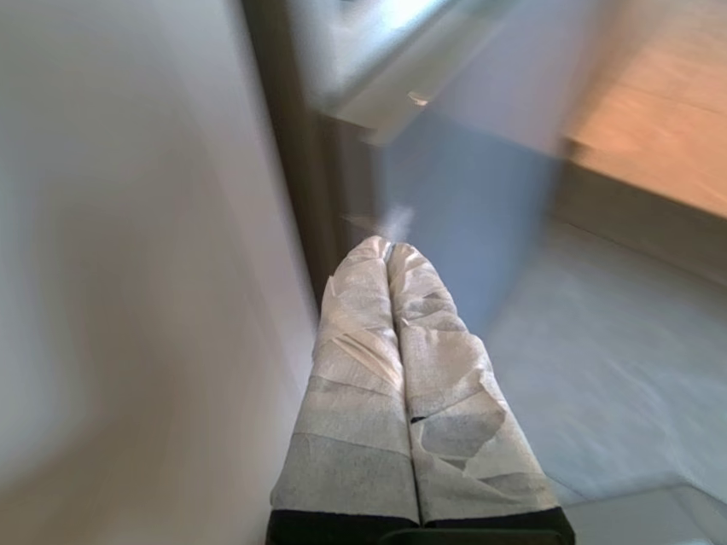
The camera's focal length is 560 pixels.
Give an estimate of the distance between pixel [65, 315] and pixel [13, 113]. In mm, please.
134mm
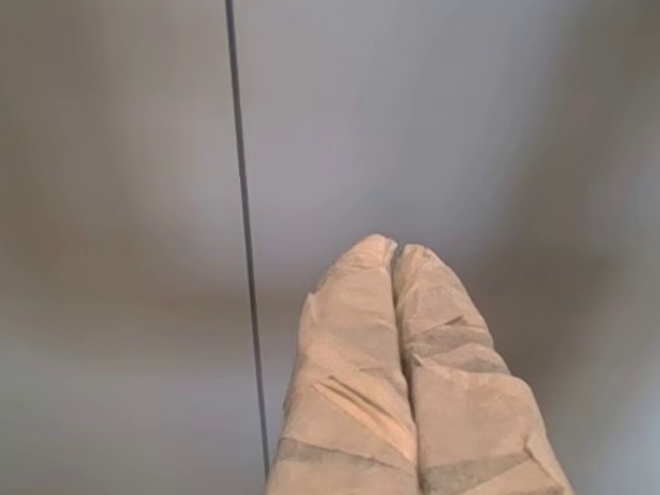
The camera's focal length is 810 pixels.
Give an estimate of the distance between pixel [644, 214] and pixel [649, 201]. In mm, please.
13mm
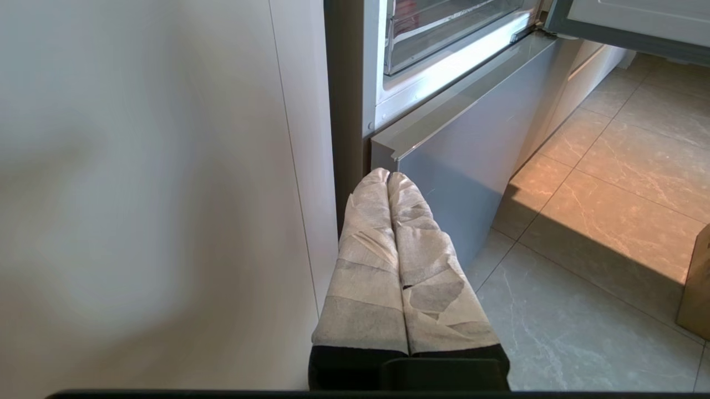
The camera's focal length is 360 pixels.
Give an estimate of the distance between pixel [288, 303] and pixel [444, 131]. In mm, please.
374mm
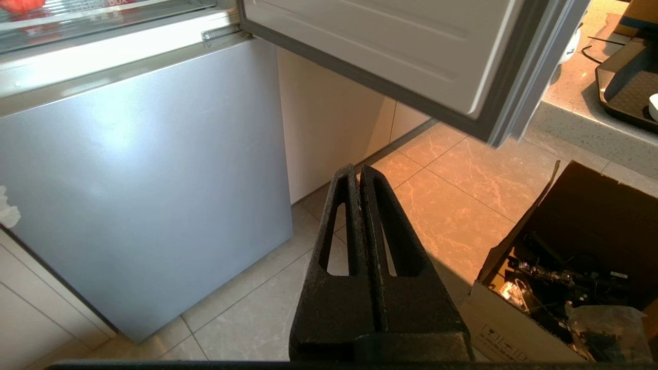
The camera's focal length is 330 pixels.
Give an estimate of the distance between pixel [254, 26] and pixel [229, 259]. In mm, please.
708mm
